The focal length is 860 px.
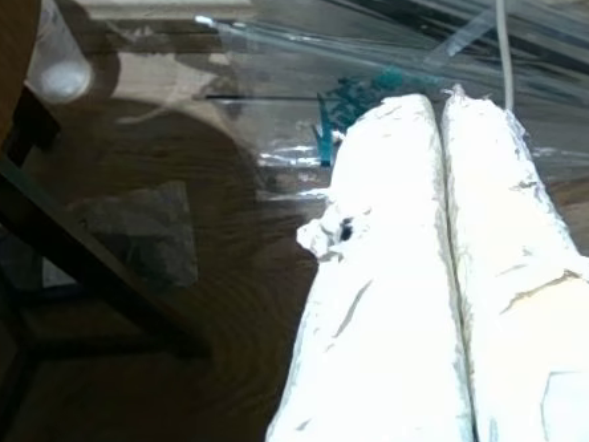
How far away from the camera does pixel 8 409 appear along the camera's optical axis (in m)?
0.749

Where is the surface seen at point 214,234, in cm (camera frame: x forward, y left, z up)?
(79.4, 7.3, -1.2)

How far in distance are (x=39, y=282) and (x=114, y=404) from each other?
5.09 inches

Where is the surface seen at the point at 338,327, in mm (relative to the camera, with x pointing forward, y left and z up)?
(84, -4, -10)

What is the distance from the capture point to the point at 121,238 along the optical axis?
0.806m

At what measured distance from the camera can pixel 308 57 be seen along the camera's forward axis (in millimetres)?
691

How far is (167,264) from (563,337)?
2.373 ft

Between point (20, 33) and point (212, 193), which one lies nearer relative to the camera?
point (20, 33)

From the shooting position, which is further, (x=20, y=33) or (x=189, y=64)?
(x=189, y=64)

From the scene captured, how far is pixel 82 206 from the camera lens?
32.06 inches

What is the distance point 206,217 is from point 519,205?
0.713 metres

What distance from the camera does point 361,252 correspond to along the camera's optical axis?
9.1 centimetres

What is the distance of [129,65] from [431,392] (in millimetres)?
834

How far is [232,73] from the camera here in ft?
2.811

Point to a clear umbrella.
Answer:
[480, 24]

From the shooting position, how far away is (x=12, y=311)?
772 millimetres

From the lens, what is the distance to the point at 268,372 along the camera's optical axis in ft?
2.452

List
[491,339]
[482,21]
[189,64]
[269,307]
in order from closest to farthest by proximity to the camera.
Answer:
[491,339]
[482,21]
[269,307]
[189,64]
